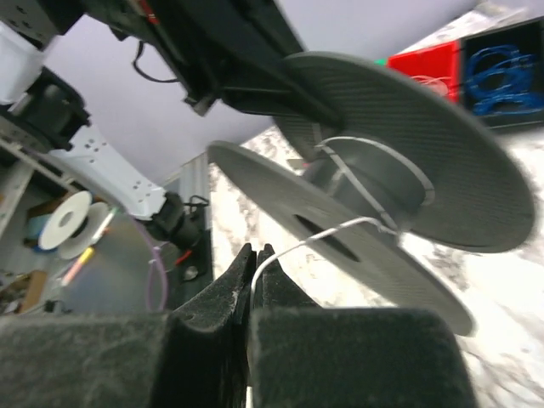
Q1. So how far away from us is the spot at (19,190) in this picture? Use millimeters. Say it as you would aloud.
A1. two thousand three hundred sixty-seven millimetres

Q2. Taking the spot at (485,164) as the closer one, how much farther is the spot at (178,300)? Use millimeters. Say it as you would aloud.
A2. four hundred ninety-seven millimetres

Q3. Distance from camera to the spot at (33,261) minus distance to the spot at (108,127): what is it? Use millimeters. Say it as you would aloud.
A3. one thousand five hundred millimetres

